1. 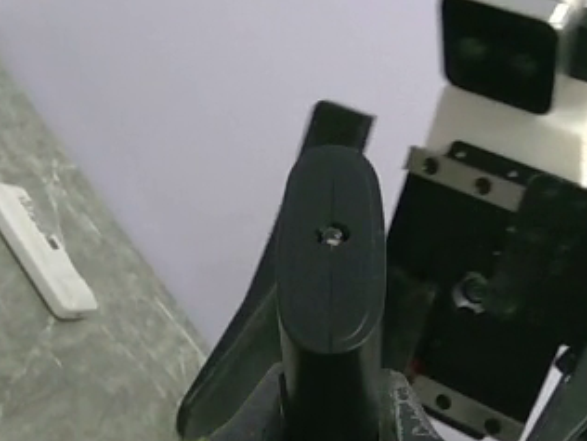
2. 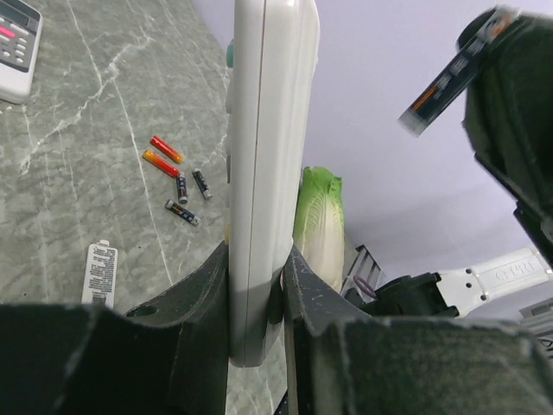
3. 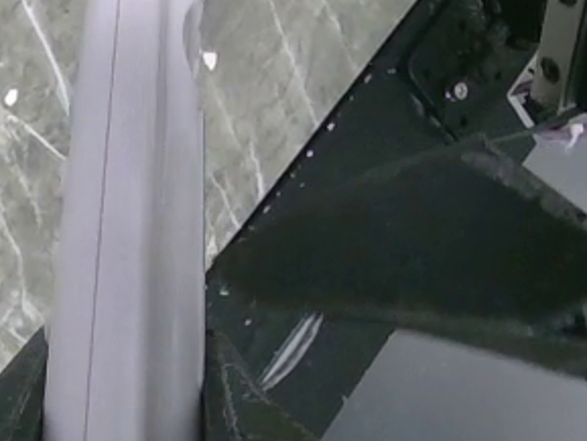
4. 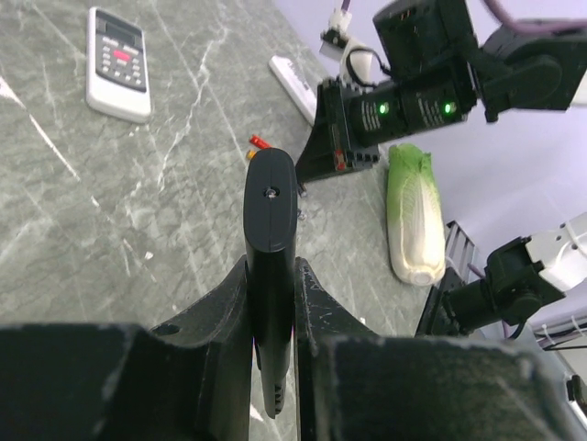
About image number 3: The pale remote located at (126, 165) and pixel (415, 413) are 418 millimetres apart.
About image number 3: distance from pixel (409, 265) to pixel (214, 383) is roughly 74 millimetres
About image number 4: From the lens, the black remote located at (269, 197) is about 96 millimetres away.
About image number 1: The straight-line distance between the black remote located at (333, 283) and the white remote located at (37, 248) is 567 millimetres.
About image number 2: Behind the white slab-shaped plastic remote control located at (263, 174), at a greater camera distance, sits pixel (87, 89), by 279 millimetres.
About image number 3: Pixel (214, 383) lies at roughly 113 millimetres from the camera.
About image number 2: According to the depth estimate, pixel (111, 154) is 346 millimetres from the camera.
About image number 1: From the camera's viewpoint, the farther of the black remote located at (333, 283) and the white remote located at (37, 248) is the white remote.
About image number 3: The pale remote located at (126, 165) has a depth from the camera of 117 millimetres.
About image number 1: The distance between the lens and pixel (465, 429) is 252 millimetres.
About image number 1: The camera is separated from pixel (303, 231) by 100 millimetres.
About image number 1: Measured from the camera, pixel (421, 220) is 259 millimetres away.
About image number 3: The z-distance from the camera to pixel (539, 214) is 185 millimetres.
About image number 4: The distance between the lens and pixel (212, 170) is 368 millimetres.
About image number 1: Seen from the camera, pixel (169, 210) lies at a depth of 865 millimetres.
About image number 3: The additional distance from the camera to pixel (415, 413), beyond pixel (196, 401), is 392 millimetres.
